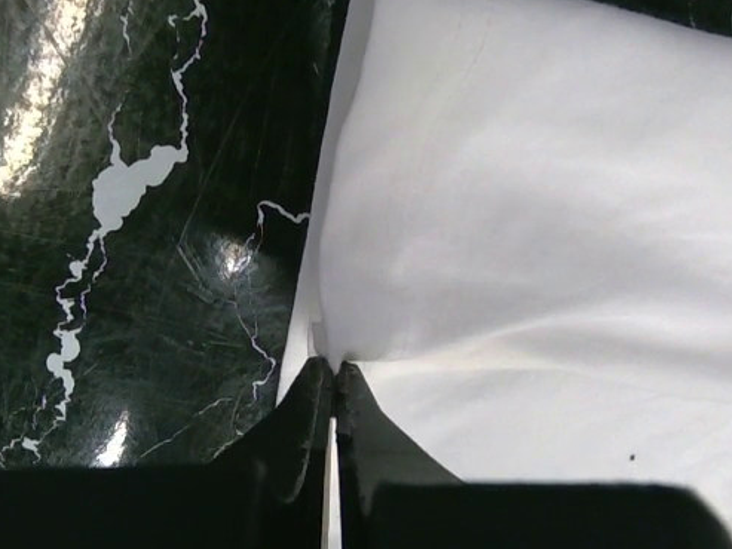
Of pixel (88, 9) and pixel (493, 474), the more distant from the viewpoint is pixel (493, 474).
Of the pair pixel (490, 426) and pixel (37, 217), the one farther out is pixel (490, 426).
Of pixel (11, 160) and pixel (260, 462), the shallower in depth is pixel (260, 462).
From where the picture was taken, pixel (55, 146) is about one hundred twenty-two millimetres away.
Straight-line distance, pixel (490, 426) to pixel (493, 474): thirty millimetres.
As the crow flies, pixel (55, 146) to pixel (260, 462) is eighty-six millimetres.
